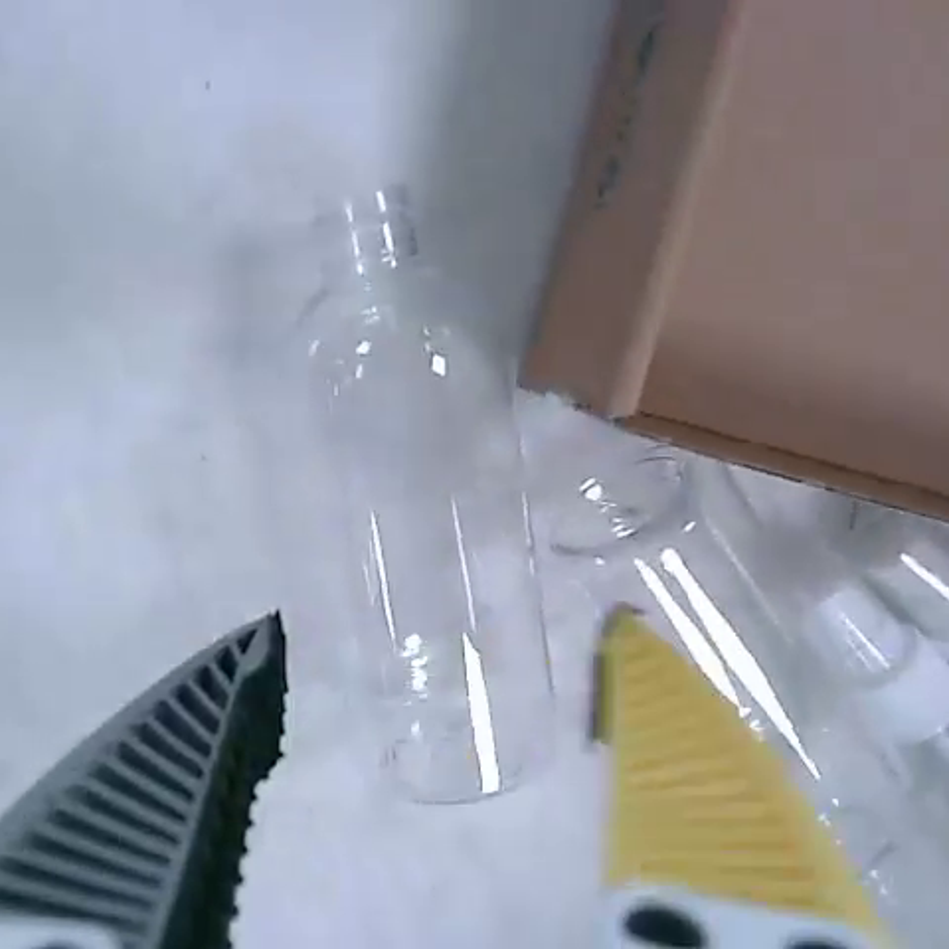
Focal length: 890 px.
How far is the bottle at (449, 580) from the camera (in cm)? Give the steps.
Actual span: about 13.7 cm
Edge pixels: (371, 195), (492, 792)
Span in pixels = sqrt((492 - 371)^2 + (792 - 195)^2) = 609 px
Distance = focal length * actual span / span in pixels = 890 * 13.7 / 609 = 20.0 cm
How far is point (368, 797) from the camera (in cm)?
20.8
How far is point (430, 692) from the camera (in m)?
0.204
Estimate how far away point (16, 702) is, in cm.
19.6
